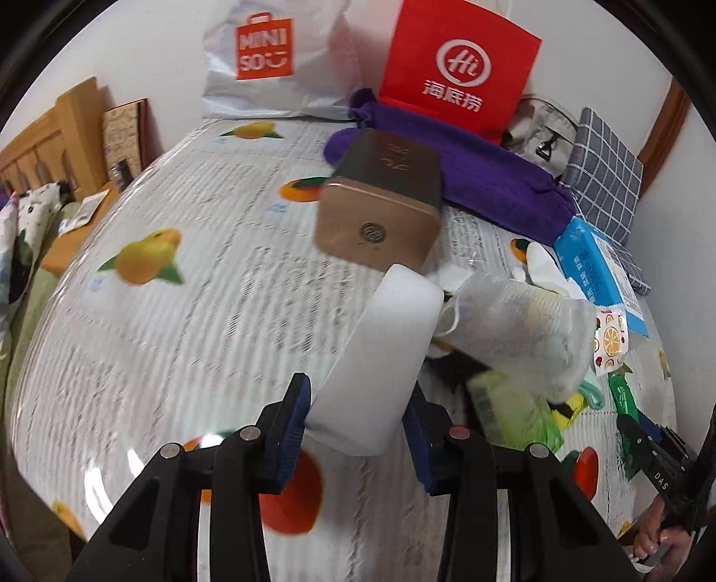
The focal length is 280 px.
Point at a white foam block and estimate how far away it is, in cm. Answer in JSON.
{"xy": [356, 411], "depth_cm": 8.7}
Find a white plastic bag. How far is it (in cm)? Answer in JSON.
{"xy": [535, 336], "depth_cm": 14.4}
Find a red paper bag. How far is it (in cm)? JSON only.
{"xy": [461, 87], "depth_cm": 30.1}
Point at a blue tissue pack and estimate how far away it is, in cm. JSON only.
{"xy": [587, 257], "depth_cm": 22.1}
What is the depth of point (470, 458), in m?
0.061
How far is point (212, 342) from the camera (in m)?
0.151
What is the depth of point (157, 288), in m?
0.160
